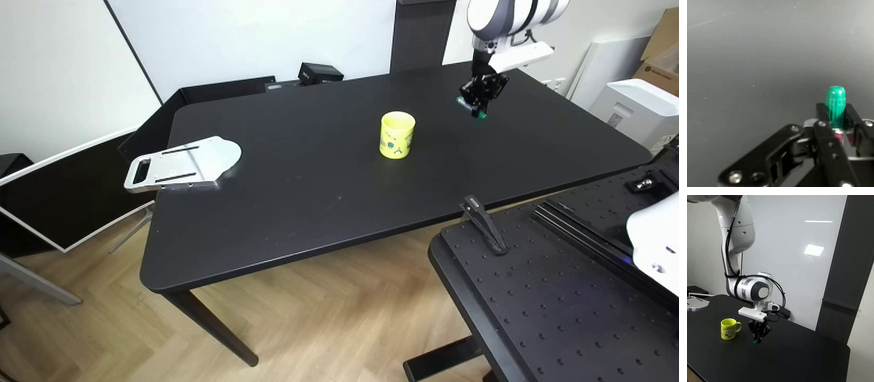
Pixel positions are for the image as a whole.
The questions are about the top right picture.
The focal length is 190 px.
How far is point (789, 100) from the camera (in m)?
0.252
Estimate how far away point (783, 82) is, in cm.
24.8
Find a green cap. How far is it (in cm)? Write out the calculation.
Pixel: (835, 104)
Opposite edges: (835, 85), (835, 128)
Size in pixels = 128 − 85 = 43 px
Physical size ≈ 3.6 cm
Depth = focal length × physical size / size in pixels = 190 × 3.6 / 43 = 15.9 cm
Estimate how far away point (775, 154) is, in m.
0.098
